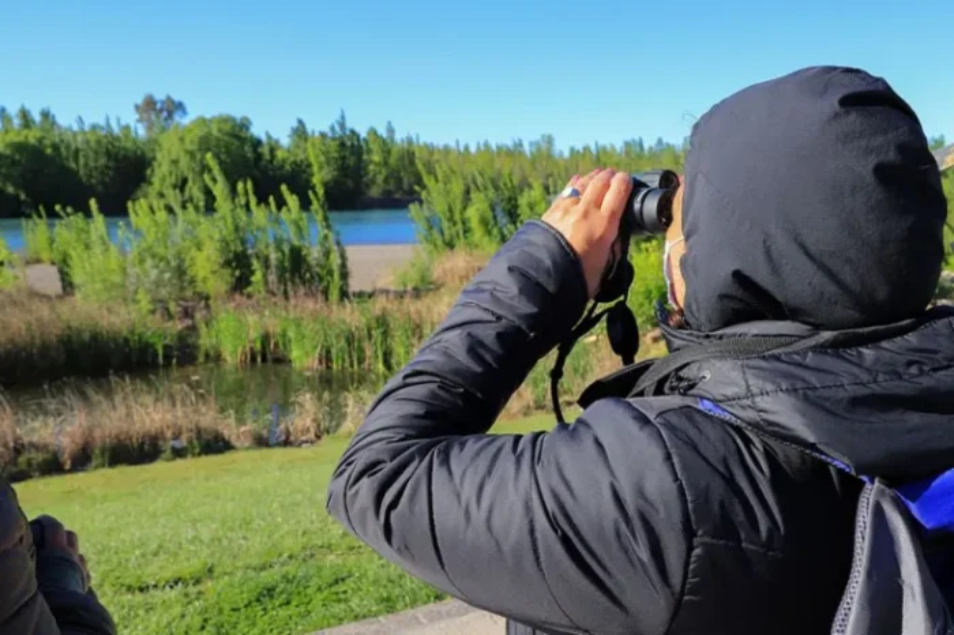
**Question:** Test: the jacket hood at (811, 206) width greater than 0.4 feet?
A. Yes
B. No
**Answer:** A

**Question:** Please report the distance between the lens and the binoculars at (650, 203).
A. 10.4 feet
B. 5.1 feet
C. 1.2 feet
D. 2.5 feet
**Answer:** B

